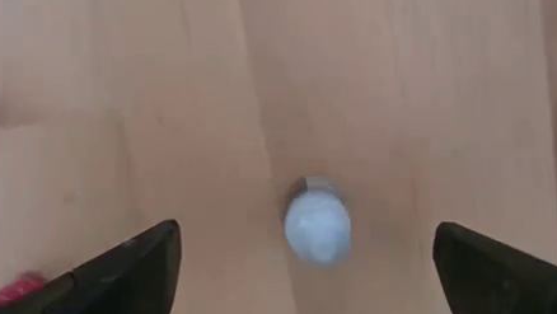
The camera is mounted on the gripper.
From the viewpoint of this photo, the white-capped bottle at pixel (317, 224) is 0.111 meters away.
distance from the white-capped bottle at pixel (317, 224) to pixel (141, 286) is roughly 0.049 meters
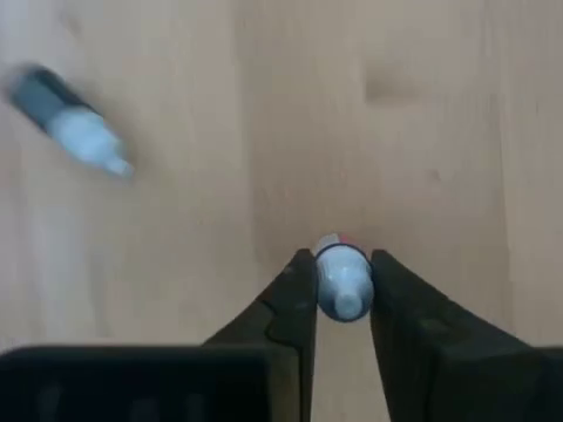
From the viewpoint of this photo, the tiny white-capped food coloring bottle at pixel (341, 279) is 0.092 meters away.
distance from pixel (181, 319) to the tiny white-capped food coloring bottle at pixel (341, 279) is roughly 0.089 meters
